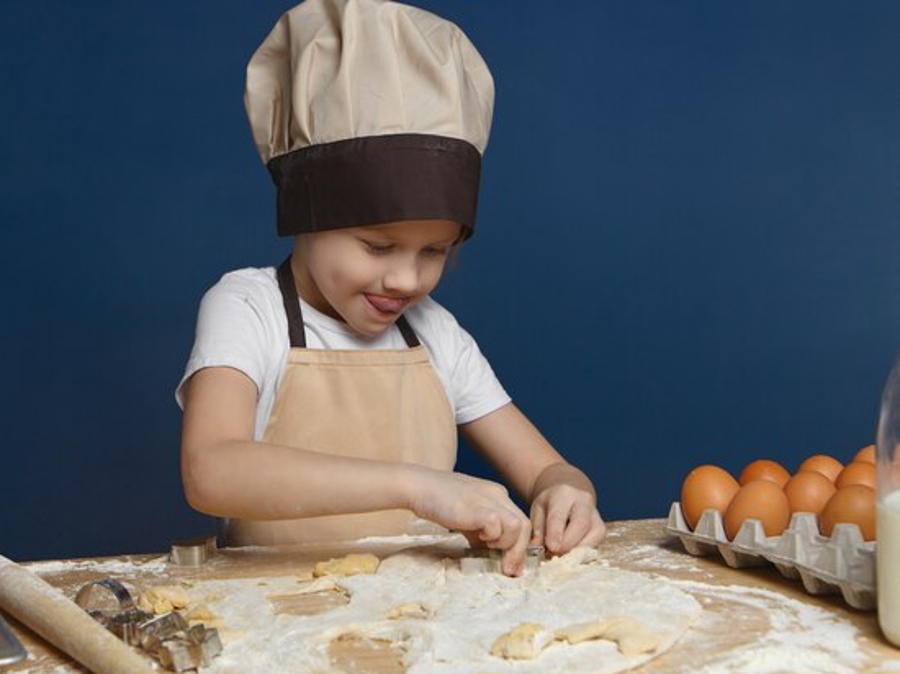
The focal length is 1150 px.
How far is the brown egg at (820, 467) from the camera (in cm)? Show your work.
Opposite edges: (804, 460), (841, 472)
Actual size across the line of sight: about 4.2 cm
Size in the image = sqrt((841 - 804)^2 + (472 - 460)^2) = 39 px
Depth = focal length * actual size / size in the image = 1150 * 4.2 / 39 = 123.8 cm
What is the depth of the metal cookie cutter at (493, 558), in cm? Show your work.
Opposite edges: (459, 560), (544, 559)
Actual size across the line of sight: about 8.3 cm
Size in the image = sqrt((544 - 459)^2 + (560 - 559)^2) = 85 px
Depth = focal length * actual size / size in the image = 1150 * 8.3 / 85 = 112.3 cm
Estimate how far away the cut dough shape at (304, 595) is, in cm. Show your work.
Opposite edges: (272, 610), (346, 587)
Actual size across the line of sight: about 6.9 cm
Size in the image = sqrt((346 - 272)^2 + (610 - 587)^2) = 77 px
Depth = focal length * actual size / size in the image = 1150 * 6.9 / 77 = 103.1 cm
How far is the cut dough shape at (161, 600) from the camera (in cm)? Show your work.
Opposite edges: (138, 602), (189, 597)
Actual size across the line of sight: about 4.5 cm
Size in the image = sqrt((189 - 138)^2 + (602 - 597)^2) = 51 px
Depth = focal length * actual size / size in the image = 1150 * 4.5 / 51 = 101.5 cm
